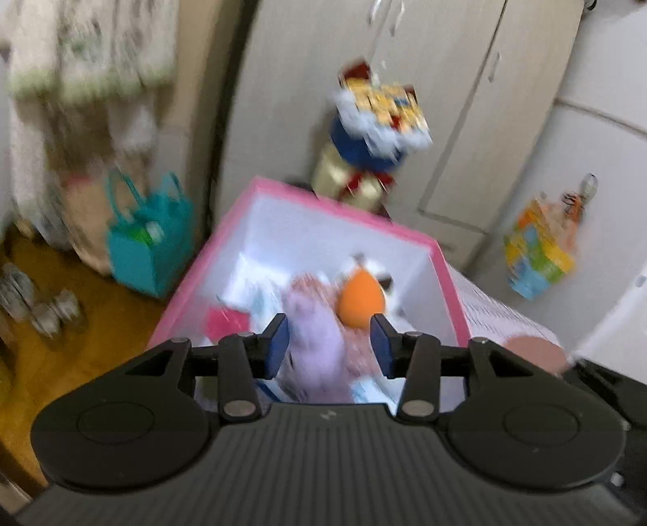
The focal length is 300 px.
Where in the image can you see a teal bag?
(148, 242)

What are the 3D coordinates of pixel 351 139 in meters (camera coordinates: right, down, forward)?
(0.062, -0.273, 0.636)

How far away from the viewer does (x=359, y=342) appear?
8.96 inches

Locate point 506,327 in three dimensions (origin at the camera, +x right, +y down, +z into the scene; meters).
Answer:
(0.291, 0.107, 0.415)

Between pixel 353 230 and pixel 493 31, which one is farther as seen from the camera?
pixel 493 31

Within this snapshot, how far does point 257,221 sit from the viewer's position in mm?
315

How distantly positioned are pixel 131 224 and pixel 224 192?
0.33 meters

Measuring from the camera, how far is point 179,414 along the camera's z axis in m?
0.06

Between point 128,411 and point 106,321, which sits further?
point 106,321

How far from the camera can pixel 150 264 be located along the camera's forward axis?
28.61 inches

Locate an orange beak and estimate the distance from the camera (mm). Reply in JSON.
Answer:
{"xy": [360, 298], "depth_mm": 234}

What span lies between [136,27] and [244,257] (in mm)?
777

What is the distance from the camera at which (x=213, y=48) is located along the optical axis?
30.60 inches

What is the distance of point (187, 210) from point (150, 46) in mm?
543

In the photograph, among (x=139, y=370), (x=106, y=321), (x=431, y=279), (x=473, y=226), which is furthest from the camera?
(x=473, y=226)

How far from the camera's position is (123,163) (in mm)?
782

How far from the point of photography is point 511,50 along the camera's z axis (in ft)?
2.13

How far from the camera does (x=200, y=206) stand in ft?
3.81

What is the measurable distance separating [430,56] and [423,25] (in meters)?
0.10
